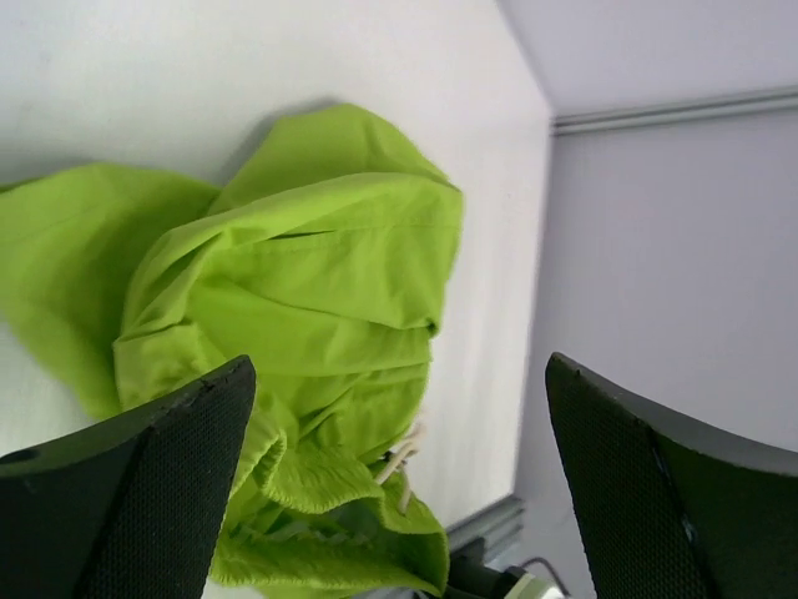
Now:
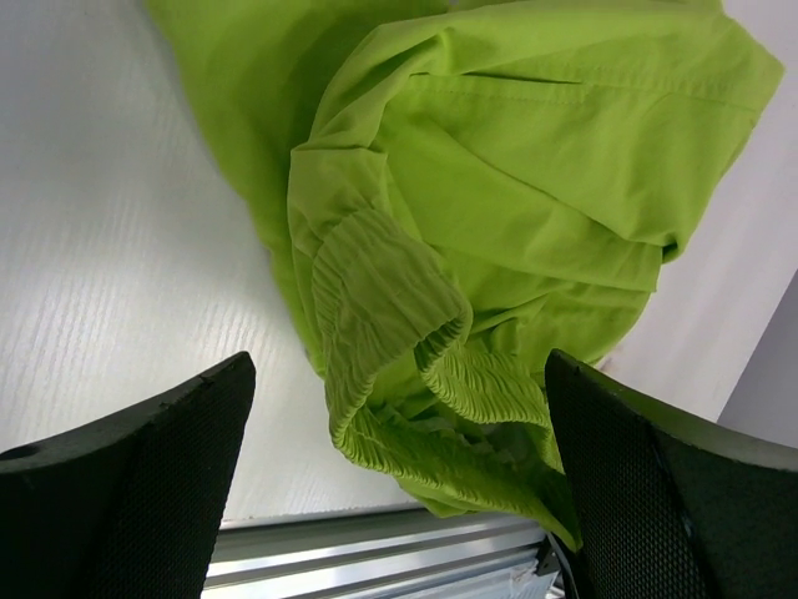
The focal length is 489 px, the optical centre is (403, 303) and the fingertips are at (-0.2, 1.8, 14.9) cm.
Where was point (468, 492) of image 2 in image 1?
[331, 580]
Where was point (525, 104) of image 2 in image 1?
[297, 253]
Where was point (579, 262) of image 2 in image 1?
[369, 355]
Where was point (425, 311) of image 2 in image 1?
[253, 443]
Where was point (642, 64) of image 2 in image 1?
[372, 211]
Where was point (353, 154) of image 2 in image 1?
[169, 333]
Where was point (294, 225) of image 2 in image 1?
[127, 401]
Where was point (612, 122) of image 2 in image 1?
[364, 253]
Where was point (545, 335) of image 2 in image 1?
[362, 419]
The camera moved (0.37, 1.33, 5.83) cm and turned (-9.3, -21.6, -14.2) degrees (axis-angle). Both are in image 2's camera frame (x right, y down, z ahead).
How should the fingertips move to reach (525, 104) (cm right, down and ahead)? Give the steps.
Same point in image 1: (297, 253)
Lens distortion: small
Without the rotation = (297, 253) rotated by (9.3, 21.6, 14.2) degrees = (508, 169)
Disparity in y = 169 - 104 = 65 px
Pixels from centre = 169 - 303 = -134 px
Depth = (focal length * move down - pixels from centre * move ahead) / disparity = (489 * 1.33 - (-134) * 5.83) / 65 = (650.37 - (-781.22)) / 65 = 1431.59 / 65 = 22.0 cm
Right of the camera = (x - centre x) * depth / focal length = (525 - 403) * 22.0 / 489 = 5.5 cm
Down from the camera = (y - centre y) * depth / focal length = (104 - 303) * 22.0 / 489 = -9.0 cm
From the fingertips = (right, down, depth) - fingertips = (5.5, -9.0, 22.0) - (-0.2, 1.8, 14.9) = (5.7, -10.8, 7.1) cm
Between the fingers? no
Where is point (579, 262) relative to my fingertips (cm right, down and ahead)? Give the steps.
Same point in image 1: (369, 355)
Lens distortion: small
Without the rotation = (369, 355) rotated by (9.3, 21.6, 14.2) degrees = (554, 289)
Disparity in y = 289 - 262 = 27 px
Pixels from centre = 289 - 303 = -14 px
Depth = (focal length * move down - pixels from centre * move ahead) / disparity = (489 * 1.33 - (-14) * 5.83) / 27 = (650.37 - (-81.62)) / 27 = 731.99 / 27 = 27.1 cm
Right of the camera = (x - centre x) * depth / focal length = (579 - 403) * 27.1 / 489 = 9.8 cm
Down from the camera = (y - centre y) * depth / focal length = (262 - 303) * 27.1 / 489 = -2.3 cm
From the fingertips = (right, down, depth) - fingertips = (9.8, -2.3, 27.1) - (-0.2, 1.8, 14.9) = (10.0, -4.1, 12.2) cm
Between the fingers? no
